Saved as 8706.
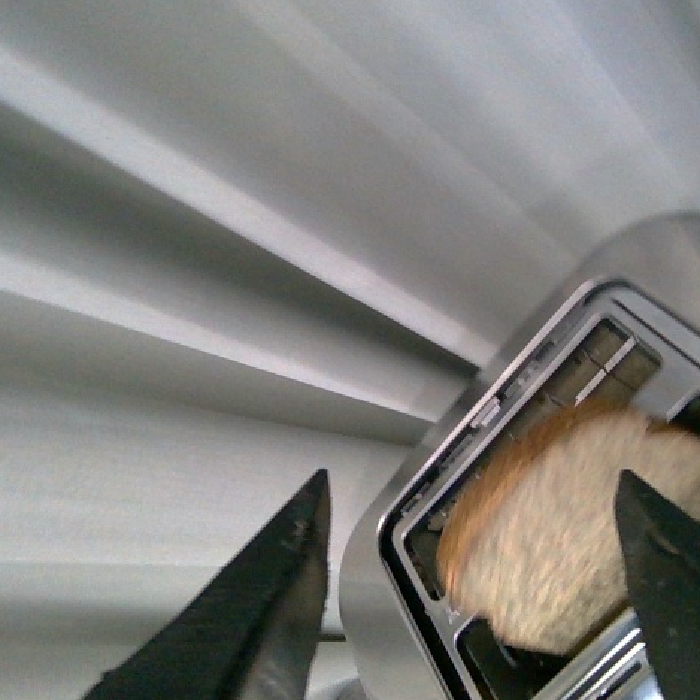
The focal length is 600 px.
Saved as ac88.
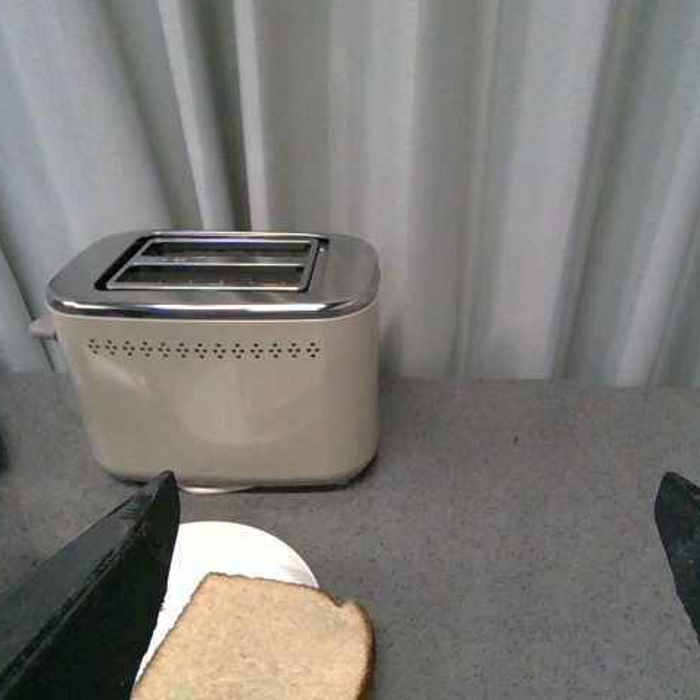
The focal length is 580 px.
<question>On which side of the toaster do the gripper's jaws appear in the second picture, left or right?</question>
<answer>right</answer>
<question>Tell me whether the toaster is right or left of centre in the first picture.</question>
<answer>right</answer>
